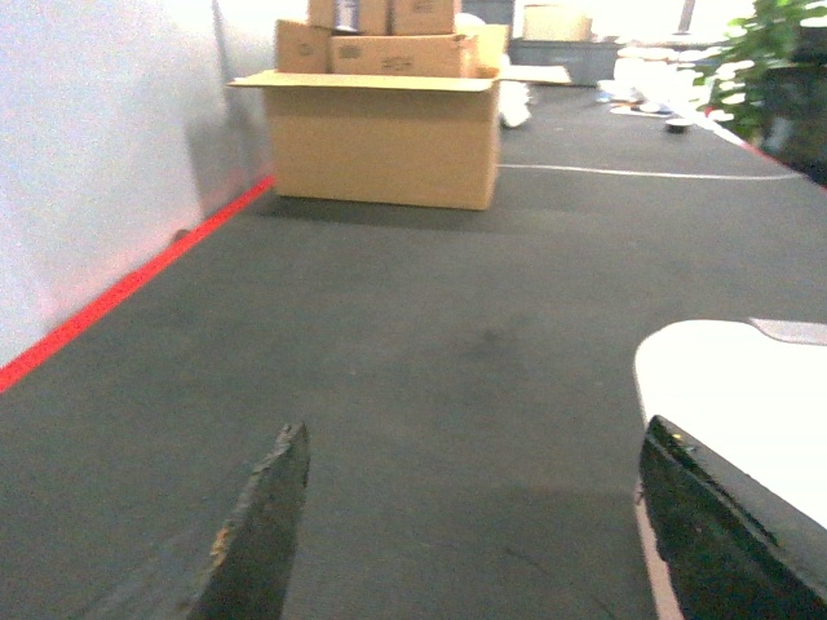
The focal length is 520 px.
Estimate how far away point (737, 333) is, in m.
0.367
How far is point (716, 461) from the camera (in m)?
0.083
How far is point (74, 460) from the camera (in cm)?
48.2
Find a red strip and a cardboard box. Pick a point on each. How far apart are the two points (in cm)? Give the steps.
Red strip: pixel (124, 287), depth: about 79.3 cm
Cardboard box: pixel (303, 45), depth: about 100.5 cm
Gap in the image plane: about 53.5 cm
Depth gap = 100.5 - 79.3 = 21.2 cm
Distance = sqrt(gap in the image plane^2 + depth gap^2) = sqrt(53.5^2 + 21.2^2) = 57.5 cm
